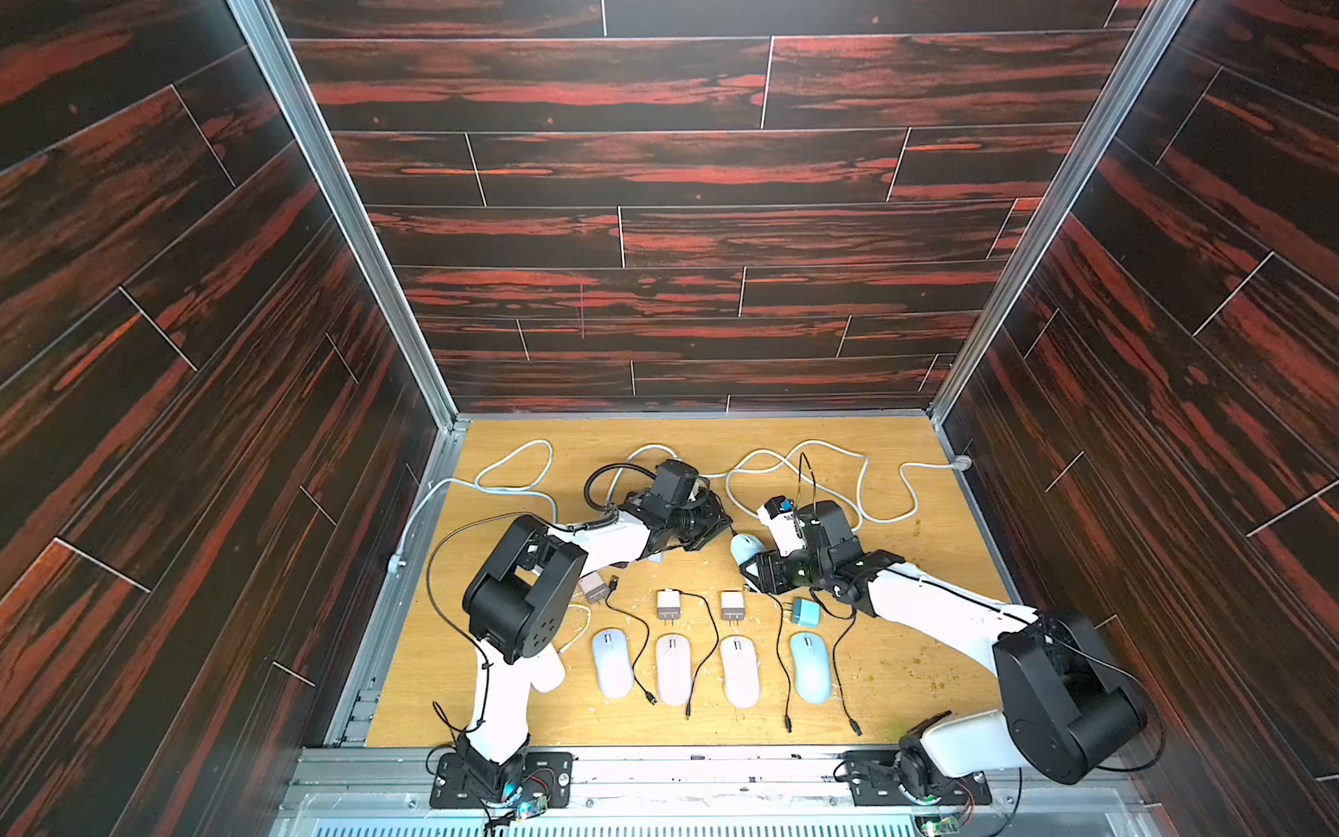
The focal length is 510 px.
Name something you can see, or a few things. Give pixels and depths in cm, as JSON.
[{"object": "white mouse", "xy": [610, 647], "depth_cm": 84.7}, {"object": "pink mouse", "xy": [743, 683], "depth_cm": 83.4}, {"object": "white wireless mouse", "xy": [556, 670], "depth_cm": 85.0}, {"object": "grey blue mouse", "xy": [812, 676], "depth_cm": 83.3}, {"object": "white cable left side", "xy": [397, 563], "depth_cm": 101.2}]
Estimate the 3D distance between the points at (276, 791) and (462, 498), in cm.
55.1
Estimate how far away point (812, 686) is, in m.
0.830
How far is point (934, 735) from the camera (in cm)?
63.4
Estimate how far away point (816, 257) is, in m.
0.937
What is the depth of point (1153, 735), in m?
0.713
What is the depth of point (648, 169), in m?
0.820
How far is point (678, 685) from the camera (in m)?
0.833
